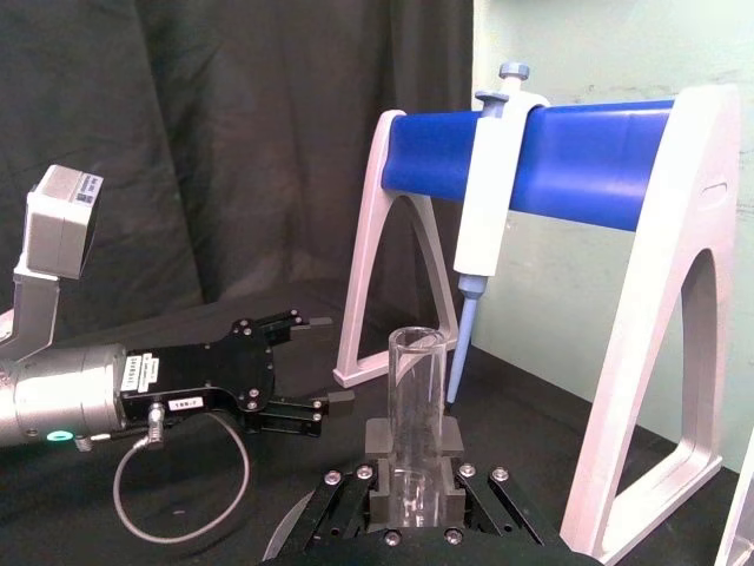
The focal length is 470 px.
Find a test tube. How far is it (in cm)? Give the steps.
Position in the image: (417, 350)
Edges: (390, 426), (441, 426)
Span in the image = 441 − 390 = 51 px
Physical span ≈ 1.5 cm
Distance = focal length × physical span ÷ span in the image = 470 × 1.5 ÷ 51 = 13.8 cm
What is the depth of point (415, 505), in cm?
14.2
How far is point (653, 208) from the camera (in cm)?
23.1
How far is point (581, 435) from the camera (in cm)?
41.3
